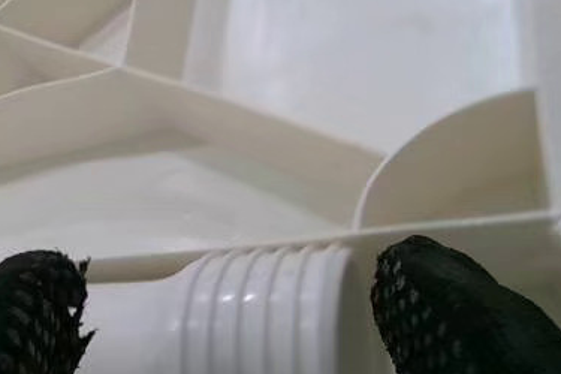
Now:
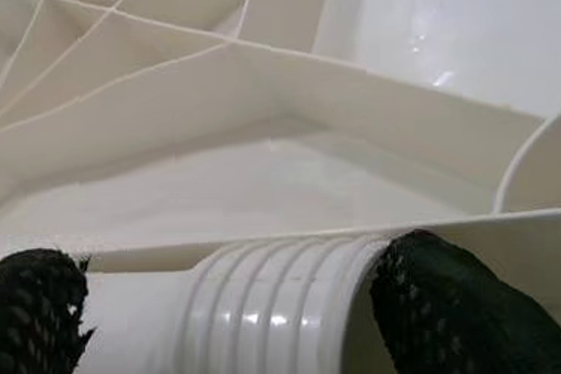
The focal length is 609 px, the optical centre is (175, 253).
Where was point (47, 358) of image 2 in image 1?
on the gripper
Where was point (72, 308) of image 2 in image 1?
on the gripper
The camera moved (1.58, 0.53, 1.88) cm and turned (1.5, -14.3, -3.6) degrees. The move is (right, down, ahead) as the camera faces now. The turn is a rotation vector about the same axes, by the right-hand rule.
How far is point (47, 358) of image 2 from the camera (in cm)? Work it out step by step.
In image 1: it moves with the camera, so can't triangulate
Depth by eye ≈ 8.1 cm
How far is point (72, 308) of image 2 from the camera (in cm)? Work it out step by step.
In image 1: it moves with the camera, so can't triangulate
Depth by eye ≈ 9.5 cm
